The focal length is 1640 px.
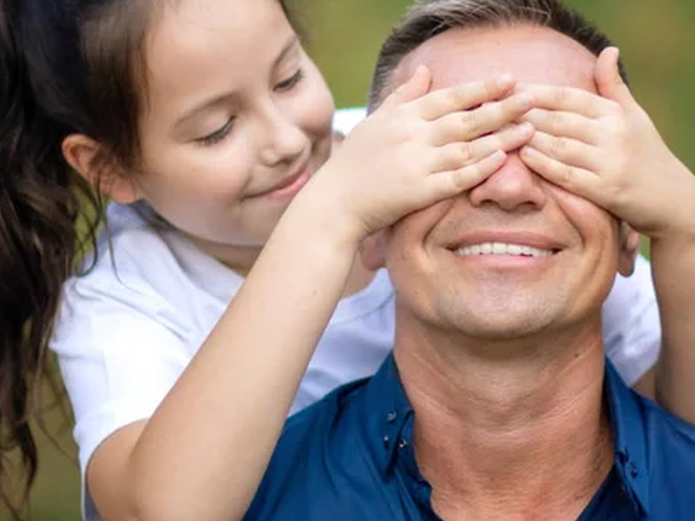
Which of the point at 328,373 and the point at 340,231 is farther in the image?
the point at 328,373

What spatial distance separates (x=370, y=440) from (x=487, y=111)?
579 mm

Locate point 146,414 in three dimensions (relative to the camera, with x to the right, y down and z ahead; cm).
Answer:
(-34, 26, 274)

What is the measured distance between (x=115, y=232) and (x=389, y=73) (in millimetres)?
789

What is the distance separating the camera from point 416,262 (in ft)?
8.03

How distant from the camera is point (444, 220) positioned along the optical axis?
7.95 ft

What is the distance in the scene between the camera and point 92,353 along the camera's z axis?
2.86m

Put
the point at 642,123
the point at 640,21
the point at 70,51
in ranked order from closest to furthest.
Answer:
the point at 642,123 < the point at 70,51 < the point at 640,21

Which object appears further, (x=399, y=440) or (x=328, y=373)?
(x=328, y=373)

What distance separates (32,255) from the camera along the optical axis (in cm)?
314

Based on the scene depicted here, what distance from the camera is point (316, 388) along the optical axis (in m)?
3.09

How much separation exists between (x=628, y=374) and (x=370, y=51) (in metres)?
2.85

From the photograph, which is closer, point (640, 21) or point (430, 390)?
point (430, 390)

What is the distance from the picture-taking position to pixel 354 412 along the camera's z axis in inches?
105

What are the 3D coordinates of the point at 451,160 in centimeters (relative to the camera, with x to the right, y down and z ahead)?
(15, -14, 234)

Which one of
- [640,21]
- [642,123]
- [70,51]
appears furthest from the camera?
[640,21]

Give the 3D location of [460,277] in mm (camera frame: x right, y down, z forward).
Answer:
(165, 25, 2402)

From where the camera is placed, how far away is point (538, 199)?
2.37 metres

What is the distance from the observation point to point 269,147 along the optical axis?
289cm

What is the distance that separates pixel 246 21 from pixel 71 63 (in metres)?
0.34

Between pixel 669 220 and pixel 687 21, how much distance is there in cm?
341

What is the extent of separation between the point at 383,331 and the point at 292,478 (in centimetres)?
57

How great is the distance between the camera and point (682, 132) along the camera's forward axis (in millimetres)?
5493
